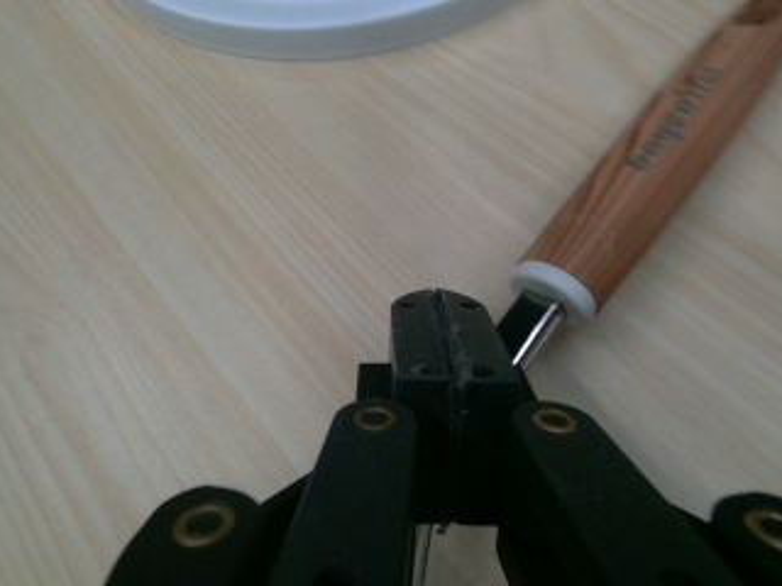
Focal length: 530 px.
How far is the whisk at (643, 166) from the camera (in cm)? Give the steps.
True span ≈ 2.1 cm
Edge pixels: (614, 144), (685, 199)
Span in pixels = √((685 - 614)² + (199 - 144)²) = 90 px
Depth = focal length · true span / span in pixels = 530 · 2.1 / 90 = 12.4 cm
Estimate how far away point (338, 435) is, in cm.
6.8
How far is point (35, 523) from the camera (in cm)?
12.6
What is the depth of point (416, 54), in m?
0.16
